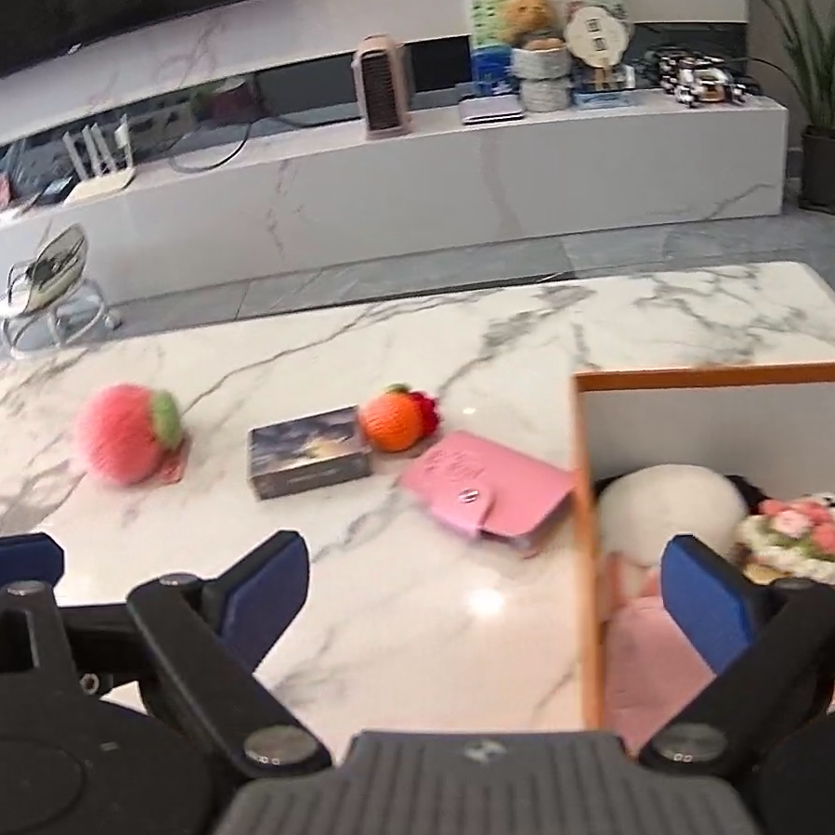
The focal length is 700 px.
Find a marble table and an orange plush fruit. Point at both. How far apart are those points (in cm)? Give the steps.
Marble table: pixel (463, 618), depth ≈ 39.2 cm
Orange plush fruit: pixel (394, 417), depth ≈ 49.8 cm
Gap in the image plane ≈ 12.4 cm
Depth gap = 49.8 − 39.2 = 10.6 cm
Distance = √(gap in the image plane² + depth gap²) = √(12.4² + 10.6²) = 16.3 cm
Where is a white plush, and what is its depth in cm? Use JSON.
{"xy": [672, 506], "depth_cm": 34.7}
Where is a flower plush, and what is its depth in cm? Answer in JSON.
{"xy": [807, 539], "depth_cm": 30.4}
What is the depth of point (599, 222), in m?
1.729
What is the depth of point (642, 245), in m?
1.669
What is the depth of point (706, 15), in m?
1.667
